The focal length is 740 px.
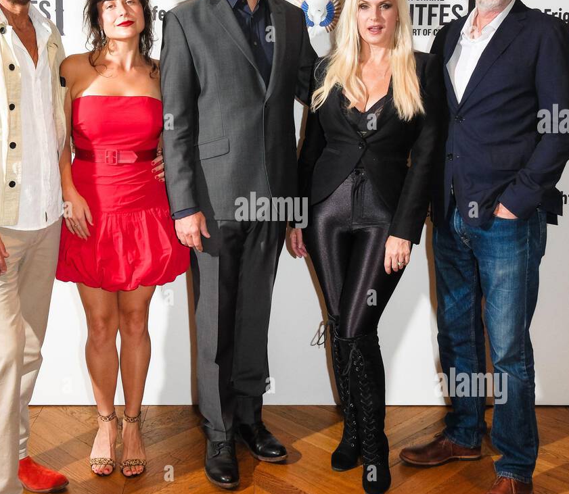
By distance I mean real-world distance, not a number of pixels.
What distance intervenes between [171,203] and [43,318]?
2.14ft

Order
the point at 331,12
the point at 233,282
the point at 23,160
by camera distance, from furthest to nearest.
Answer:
the point at 331,12
the point at 233,282
the point at 23,160

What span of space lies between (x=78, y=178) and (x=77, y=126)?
0.20 metres

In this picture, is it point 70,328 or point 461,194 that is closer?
point 461,194

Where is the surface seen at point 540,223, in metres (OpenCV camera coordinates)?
(0.95, -0.09, 2.74)

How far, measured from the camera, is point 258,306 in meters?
3.04

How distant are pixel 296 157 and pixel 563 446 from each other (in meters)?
1.79

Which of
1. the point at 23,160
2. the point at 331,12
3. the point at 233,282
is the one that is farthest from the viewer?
the point at 331,12

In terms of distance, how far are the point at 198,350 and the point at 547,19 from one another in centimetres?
184

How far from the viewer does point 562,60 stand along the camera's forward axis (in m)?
2.62

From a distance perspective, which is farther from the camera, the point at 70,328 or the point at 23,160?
the point at 70,328

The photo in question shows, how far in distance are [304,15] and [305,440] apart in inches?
75.6

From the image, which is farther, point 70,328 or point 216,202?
point 70,328

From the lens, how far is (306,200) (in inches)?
117

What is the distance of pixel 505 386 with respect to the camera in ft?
9.23

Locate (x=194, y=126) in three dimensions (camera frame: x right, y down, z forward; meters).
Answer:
(-0.35, -0.46, 2.83)

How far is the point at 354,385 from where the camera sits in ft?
9.55

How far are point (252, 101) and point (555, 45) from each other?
3.64ft

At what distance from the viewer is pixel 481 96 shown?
8.84 ft

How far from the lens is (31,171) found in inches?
99.3

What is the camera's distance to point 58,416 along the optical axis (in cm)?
360

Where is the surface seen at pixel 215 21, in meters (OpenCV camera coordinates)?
(-0.26, -0.85, 2.78)

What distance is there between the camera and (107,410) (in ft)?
10.1
